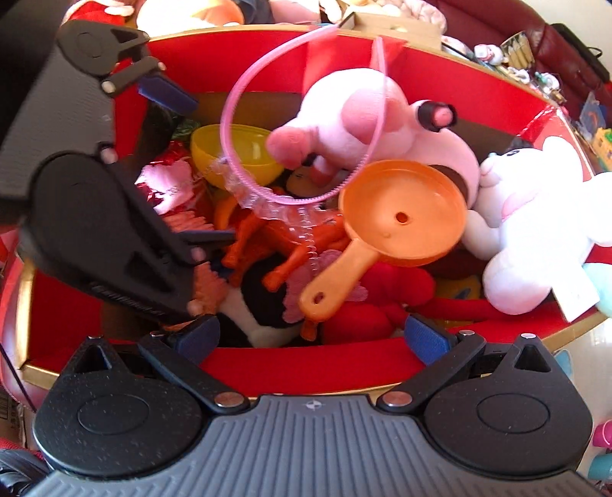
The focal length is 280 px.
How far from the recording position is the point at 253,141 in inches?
11.28

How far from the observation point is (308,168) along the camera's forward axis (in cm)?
30.0

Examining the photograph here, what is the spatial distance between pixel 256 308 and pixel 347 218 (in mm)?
112

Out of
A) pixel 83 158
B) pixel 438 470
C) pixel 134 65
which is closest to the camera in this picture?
pixel 438 470

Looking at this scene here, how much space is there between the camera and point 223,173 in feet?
0.638

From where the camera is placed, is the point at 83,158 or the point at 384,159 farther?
the point at 384,159

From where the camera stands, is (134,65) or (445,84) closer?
(134,65)

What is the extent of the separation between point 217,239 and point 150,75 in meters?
0.111

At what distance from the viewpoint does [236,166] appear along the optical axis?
0.628 ft

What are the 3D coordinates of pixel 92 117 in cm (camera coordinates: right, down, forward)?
(-9.2, -5.4, 8.2)

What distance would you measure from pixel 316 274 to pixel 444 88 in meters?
0.239

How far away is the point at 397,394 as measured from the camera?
0.058 metres

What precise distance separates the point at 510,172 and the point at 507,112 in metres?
0.104

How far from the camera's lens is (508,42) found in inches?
35.21

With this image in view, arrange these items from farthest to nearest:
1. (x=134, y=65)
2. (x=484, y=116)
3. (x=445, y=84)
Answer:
1. (x=484, y=116)
2. (x=445, y=84)
3. (x=134, y=65)

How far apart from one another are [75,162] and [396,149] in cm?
21.3

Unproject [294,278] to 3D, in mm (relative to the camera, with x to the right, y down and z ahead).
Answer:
(-14, 22, 206)

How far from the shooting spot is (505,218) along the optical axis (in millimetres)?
206

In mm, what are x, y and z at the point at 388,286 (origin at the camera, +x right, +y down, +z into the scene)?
(56, 29, 209)

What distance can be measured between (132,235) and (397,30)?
0.760m

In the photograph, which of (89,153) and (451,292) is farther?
(451,292)

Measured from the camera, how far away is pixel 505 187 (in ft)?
0.763

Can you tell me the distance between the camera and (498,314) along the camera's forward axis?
0.591ft
